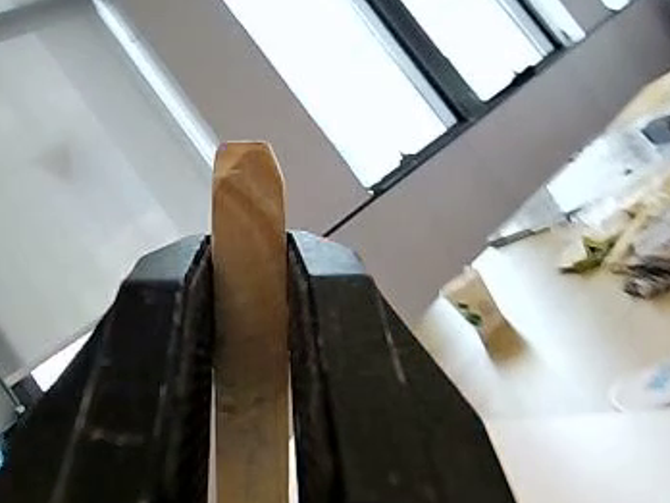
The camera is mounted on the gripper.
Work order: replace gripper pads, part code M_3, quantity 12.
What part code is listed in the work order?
M_3
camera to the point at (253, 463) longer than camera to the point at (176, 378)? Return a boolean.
true
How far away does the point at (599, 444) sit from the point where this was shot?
21.2 inches
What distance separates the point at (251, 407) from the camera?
3.8 inches
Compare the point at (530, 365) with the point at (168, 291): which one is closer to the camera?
the point at (168, 291)
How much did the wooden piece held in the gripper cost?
Can't tell from the photo.
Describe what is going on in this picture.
A dark gripper holds a narrow piece of wood upright in a tilted view of a room, with windows above and a blurry white surface scattered with items on the right.
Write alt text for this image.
Black gripper jaws holding a strip of wood in a room with bright windows.
